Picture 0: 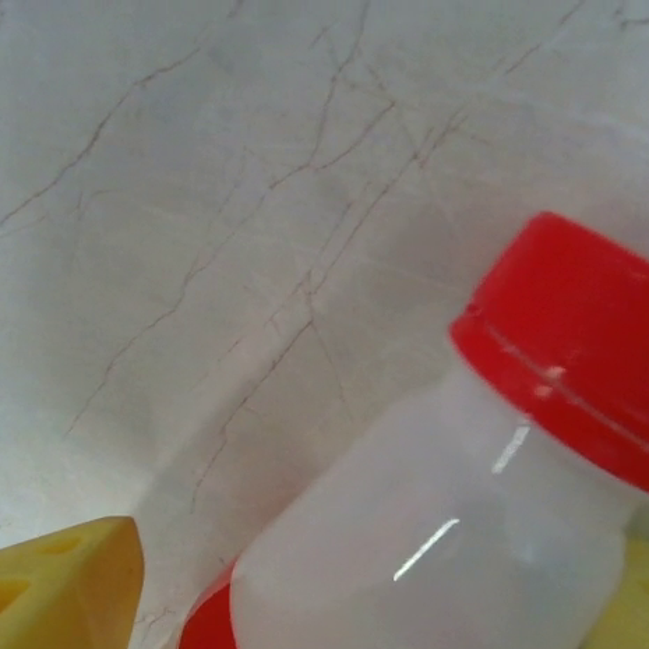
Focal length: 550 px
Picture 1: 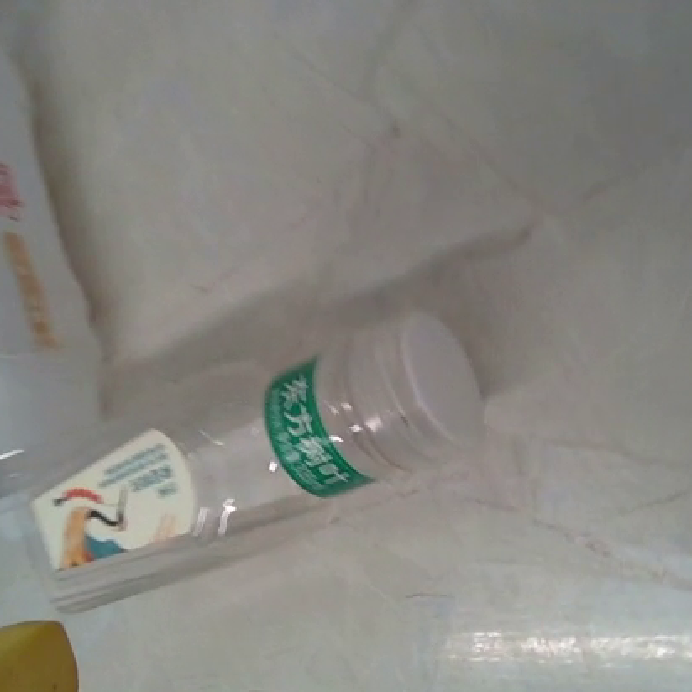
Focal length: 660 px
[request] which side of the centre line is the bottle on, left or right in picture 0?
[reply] Right
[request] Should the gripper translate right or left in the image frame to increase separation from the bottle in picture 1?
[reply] Right
